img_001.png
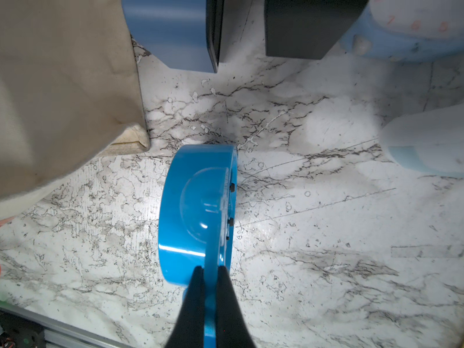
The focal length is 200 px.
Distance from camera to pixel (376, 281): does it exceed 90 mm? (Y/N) Y
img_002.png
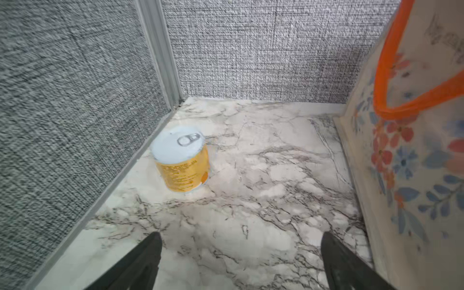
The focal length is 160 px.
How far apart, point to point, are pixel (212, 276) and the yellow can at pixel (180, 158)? Approx. 127 mm
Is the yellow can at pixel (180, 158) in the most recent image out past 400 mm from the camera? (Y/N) N
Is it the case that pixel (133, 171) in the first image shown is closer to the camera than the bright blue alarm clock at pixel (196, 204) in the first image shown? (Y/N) N
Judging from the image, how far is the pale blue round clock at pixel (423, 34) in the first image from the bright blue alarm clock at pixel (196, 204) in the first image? Approx. 185 mm
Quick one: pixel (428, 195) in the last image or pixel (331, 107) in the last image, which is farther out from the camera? Pixel (331, 107) in the last image
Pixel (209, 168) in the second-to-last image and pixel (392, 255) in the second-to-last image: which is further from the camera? Pixel (392, 255) in the second-to-last image
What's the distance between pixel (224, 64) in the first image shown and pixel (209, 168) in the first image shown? Approx. 121 mm
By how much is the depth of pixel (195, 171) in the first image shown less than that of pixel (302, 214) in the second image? 105 mm
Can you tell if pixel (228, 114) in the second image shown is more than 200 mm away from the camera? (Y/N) Y
